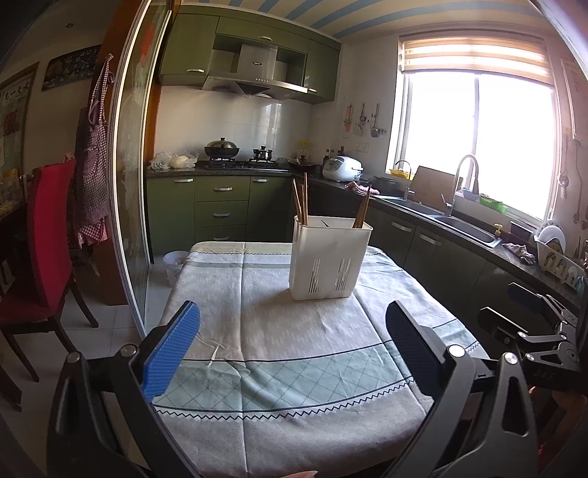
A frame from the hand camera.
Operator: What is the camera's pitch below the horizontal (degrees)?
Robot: 22
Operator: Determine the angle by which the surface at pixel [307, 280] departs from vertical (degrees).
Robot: 1
